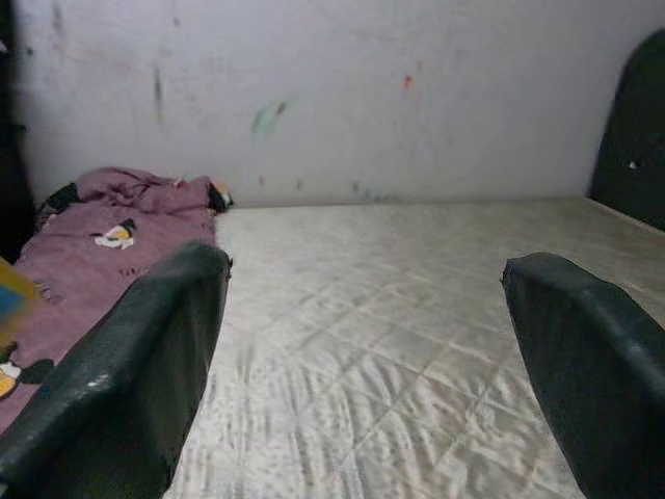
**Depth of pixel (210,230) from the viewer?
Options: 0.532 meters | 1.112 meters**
1.112 meters

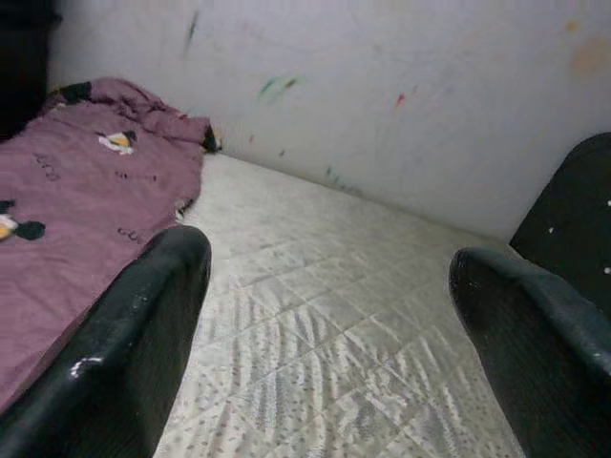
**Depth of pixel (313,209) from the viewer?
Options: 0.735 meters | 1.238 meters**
1.238 meters

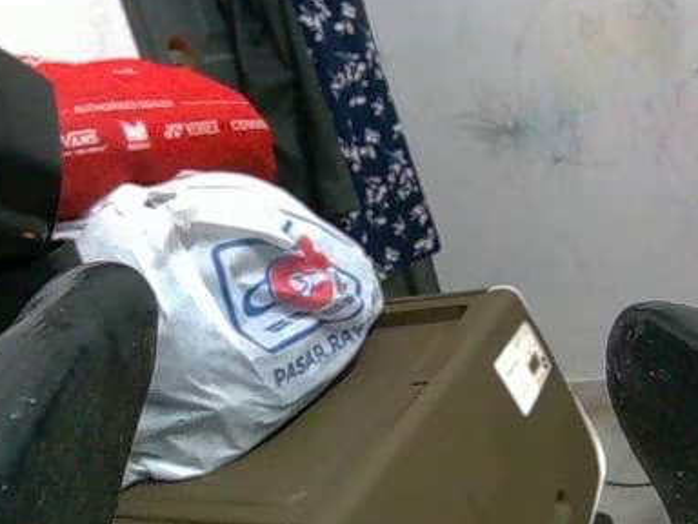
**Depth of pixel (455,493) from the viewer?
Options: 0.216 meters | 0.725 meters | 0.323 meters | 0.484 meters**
0.484 meters

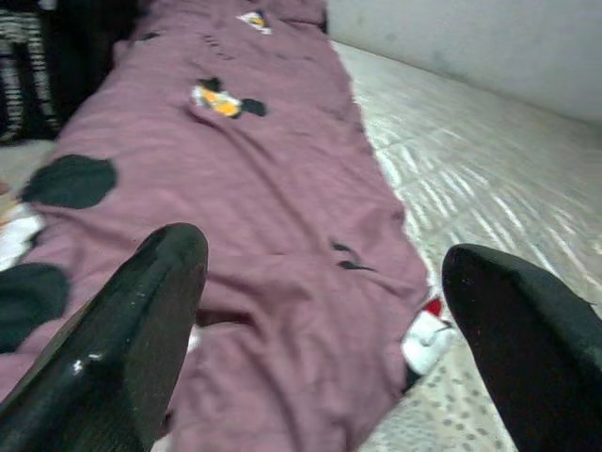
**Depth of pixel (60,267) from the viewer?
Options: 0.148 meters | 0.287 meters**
0.287 meters

